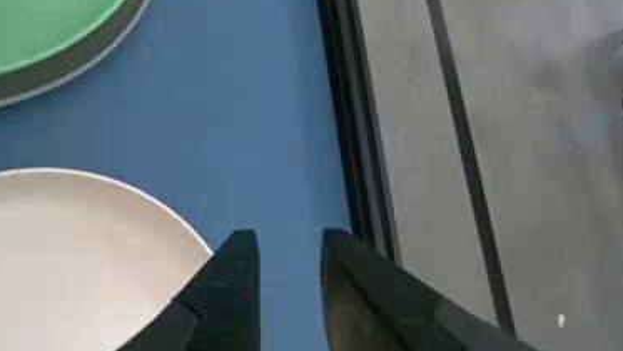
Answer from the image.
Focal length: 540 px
Query: I need to know which of the point at (296, 338) and the point at (558, 84) is farther from the camera.
A: the point at (296, 338)
B: the point at (558, 84)
Result: B
Query: Which is closest to the camera between the point at (543, 298) and the point at (411, 216)?
A: the point at (411, 216)
B: the point at (543, 298)
Result: A
Query: How much distance separates the camera from the point at (443, 5)?
A: 13 ft
B: 23 ft
C: 4 ft
D: 7 ft
Result: D
Query: For this image, determine the depth of the point at (577, 89).
A: 17 ft
B: 8 ft
C: 34 ft
D: 70 ft
Result: B
